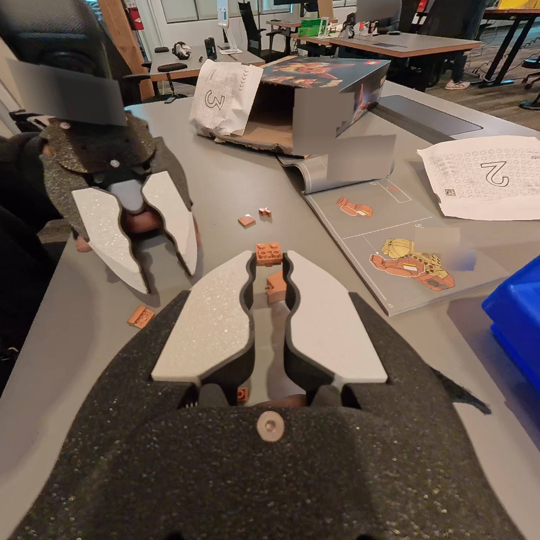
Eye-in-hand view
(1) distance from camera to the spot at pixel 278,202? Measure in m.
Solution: Roughly 0.304 meters.
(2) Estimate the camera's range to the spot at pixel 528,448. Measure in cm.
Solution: Roughly 13.2 centimeters.
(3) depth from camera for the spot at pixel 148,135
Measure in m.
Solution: Roughly 0.195 meters.
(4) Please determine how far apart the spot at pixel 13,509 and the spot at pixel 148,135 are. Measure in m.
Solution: Roughly 0.261 meters.
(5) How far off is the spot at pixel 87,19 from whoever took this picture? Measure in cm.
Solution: Roughly 11.5 centimeters.
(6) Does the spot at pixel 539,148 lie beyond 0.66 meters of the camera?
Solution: No.
